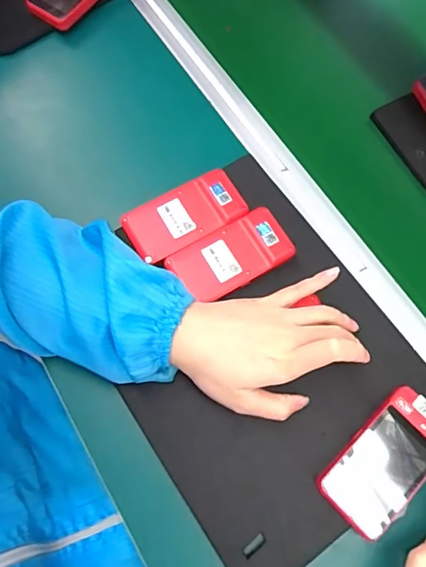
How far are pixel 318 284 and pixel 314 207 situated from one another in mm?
122

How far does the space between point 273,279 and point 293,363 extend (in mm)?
125

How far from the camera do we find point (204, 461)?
1.426ft

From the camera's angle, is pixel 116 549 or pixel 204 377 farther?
pixel 116 549

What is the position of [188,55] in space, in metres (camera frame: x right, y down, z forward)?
(-0.031, -0.293, 0.608)

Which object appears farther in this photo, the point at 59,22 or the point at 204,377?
the point at 59,22

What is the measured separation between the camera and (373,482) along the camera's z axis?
415 mm

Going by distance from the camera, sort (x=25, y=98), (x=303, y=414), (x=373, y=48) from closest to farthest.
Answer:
(x=303, y=414)
(x=25, y=98)
(x=373, y=48)

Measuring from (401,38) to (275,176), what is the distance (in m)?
0.902

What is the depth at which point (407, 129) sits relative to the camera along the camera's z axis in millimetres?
556

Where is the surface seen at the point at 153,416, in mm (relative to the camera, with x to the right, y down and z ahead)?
(-53, 119, 443)

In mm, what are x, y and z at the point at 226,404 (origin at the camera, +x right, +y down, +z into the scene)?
(12, 101, 410)

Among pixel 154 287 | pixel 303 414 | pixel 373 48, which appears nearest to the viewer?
pixel 154 287

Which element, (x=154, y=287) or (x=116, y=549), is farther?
(x=116, y=549)

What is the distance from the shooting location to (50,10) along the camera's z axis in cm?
60.5

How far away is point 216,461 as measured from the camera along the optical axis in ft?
1.426

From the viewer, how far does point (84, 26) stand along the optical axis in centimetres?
59.3

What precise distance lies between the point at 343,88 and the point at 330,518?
1227 millimetres

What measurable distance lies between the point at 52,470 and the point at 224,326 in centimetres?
20.6

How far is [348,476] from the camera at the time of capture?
41.7 cm

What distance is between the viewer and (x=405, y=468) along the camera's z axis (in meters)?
0.417

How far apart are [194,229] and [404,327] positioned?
0.240 meters

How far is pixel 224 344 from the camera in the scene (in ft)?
1.314
